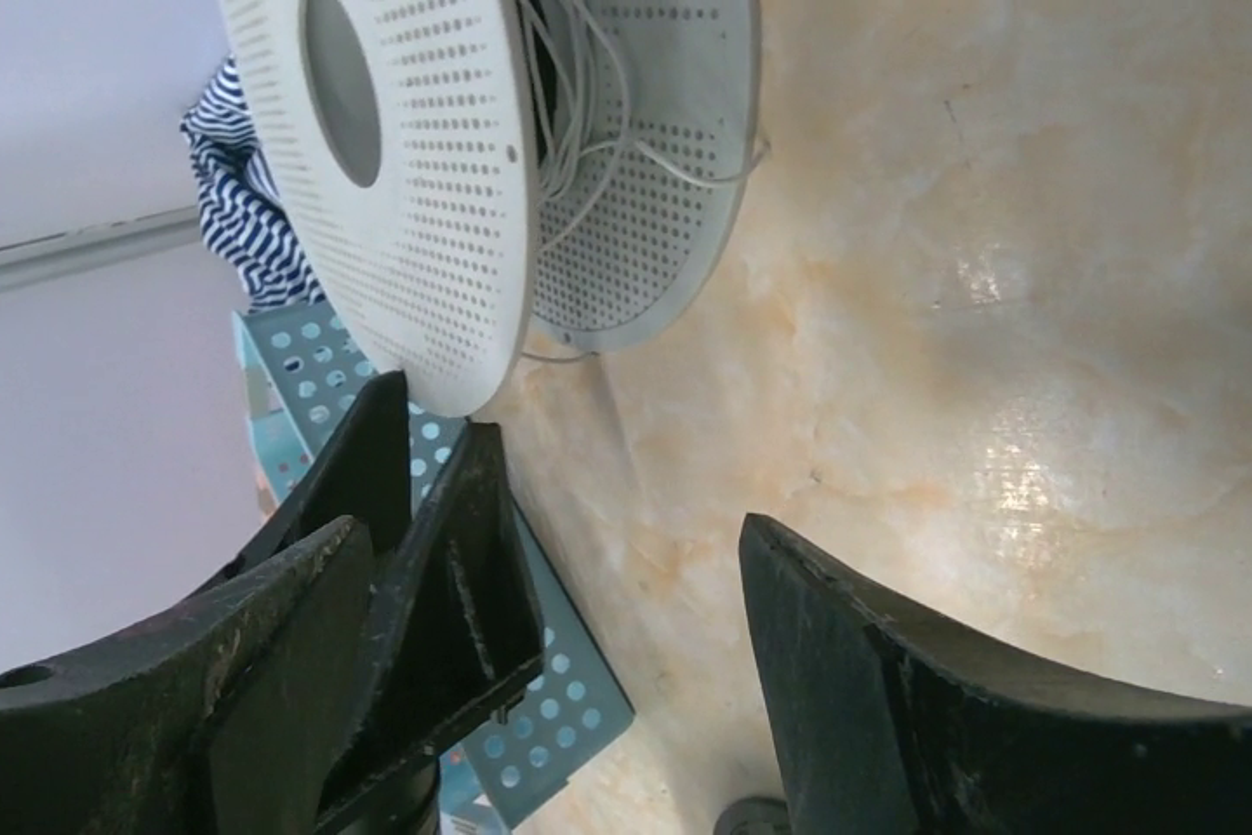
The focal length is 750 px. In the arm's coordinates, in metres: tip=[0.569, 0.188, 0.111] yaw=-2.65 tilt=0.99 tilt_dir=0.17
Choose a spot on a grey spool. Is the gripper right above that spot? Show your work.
Grey spool: at (623, 273)
Spot straight below the gripper: (838, 396)
Gap right in the picture ~ -0.086 m
Gap up in the picture ~ 0.003 m
Picture right, in the arm's axes = (cos(yaw), sin(yaw)) = (cos(-2.65), sin(-2.65)) = (-0.882, -0.472)
Picture up, in the arm's axes = (-sin(yaw), cos(yaw)) = (0.472, -0.882)
Move = gap right * picture right + gap up * picture up = -0.086 * (-0.882, -0.472) + 0.003 * (0.472, -0.882) = (0.077, 0.038) m
New position = tip + move = (0.569, 0.188) + (0.077, 0.038) = (0.646, 0.226) m
Distance to move = sqrt(0.077**2 + 0.038**2) = 0.086 m
Lined up (within 0.02 m)? 0.086 >= 0.02, so no
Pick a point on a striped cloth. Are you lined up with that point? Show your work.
Striped cloth: at (251, 239)
Spot straight below the gripper: (838, 396)
Gap right in the picture ~ -0.435 m
Gap up in the picture ~ -0.085 m, ignoring height (the point only appears above the landing spot because of the viewpoint)
Picture right, in the arm's axes = (cos(yaw), sin(yaw)) = (cos(-2.65), sin(-2.65)) = (-0.882, -0.472)
Picture up, in the arm's axes = (-sin(yaw), cos(yaw)) = (0.472, -0.882)
Move = gap right * picture right + gap up * picture up = -0.435 * (-0.882, -0.472) + (-0.085) * (0.472, -0.882) = (0.344, 0.280) m
New position = tip + move = (0.569, 0.188) + (0.344, 0.280) = (0.913, 0.468) m
Distance to move = sqrt(0.344**2 + 0.280**2) = 0.444 m
Lined up (within 0.02 m)? 0.444 >= 0.02, so no
